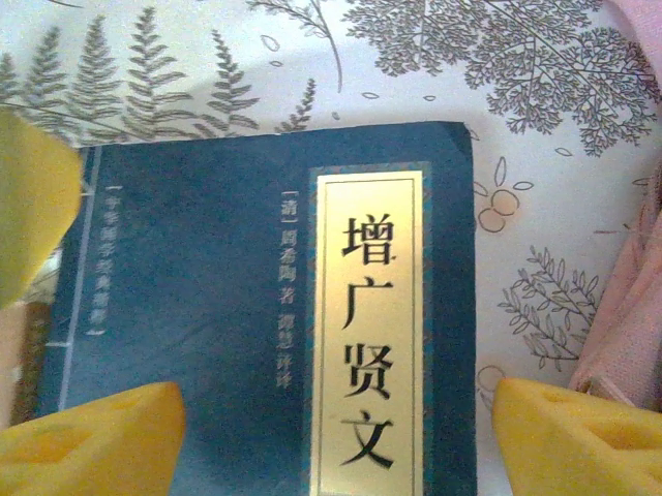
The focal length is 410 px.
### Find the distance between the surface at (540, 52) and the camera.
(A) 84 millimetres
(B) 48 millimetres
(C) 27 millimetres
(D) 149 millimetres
D

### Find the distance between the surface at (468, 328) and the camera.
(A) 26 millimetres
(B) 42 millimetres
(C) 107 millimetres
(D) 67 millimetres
C

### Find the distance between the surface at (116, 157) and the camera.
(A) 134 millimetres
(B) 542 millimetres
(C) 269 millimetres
A

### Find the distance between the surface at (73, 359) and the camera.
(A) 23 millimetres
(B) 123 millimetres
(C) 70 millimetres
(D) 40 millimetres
B

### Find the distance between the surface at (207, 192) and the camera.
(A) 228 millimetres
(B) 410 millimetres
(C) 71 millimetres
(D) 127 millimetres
D

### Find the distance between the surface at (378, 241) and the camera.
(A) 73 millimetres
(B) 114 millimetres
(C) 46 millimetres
B

